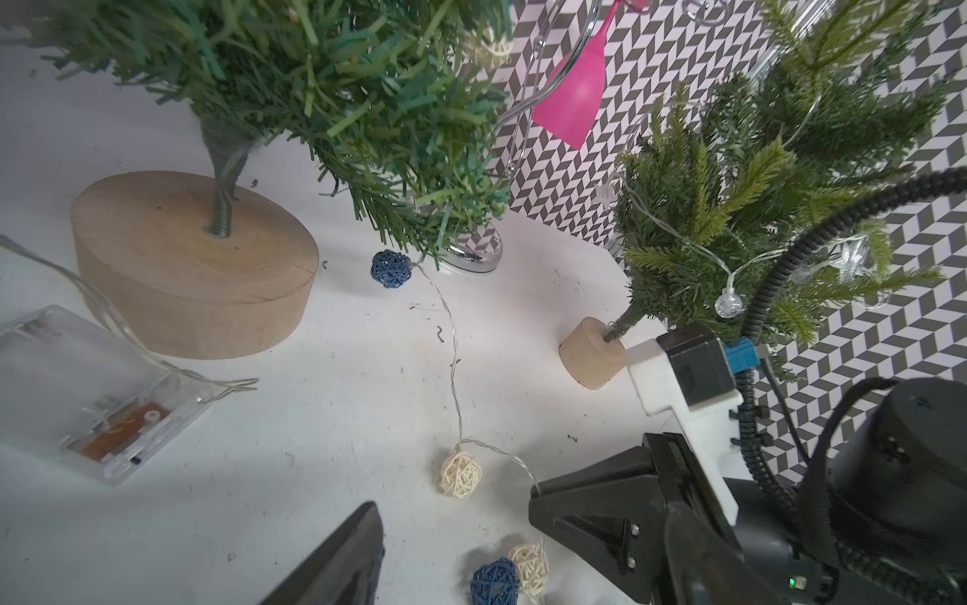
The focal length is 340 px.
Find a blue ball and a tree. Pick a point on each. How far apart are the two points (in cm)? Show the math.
Blue ball: pixel (391, 271), depth ≈ 27.6 cm
Tree: pixel (797, 141), depth ≈ 28.5 cm
Difference in the image plane ≈ 35.6 cm
Depth difference = 28.5 - 27.6 = 0.9 cm
Total distance = √(difference in the image plane² + depth difference²) = √(35.6² + 0.9²) = 35.6 cm
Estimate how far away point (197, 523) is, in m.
0.17
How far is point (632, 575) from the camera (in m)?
0.19
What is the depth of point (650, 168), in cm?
31.2
